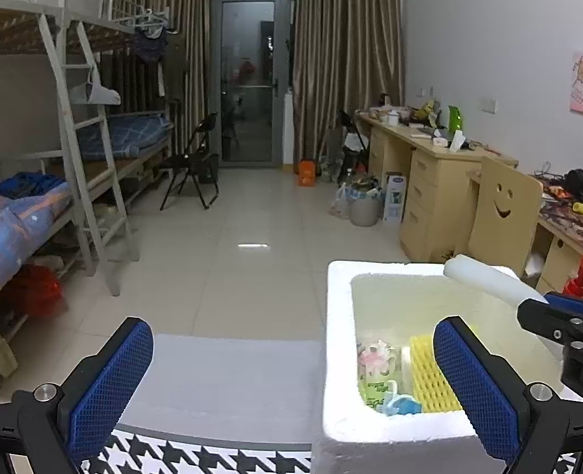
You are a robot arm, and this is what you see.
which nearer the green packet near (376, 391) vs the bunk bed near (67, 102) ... green packet
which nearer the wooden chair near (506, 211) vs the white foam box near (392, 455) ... white foam box
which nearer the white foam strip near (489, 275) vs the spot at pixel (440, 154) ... white foam strip near (489, 275)
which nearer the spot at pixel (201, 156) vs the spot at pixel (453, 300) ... spot at pixel (453, 300)
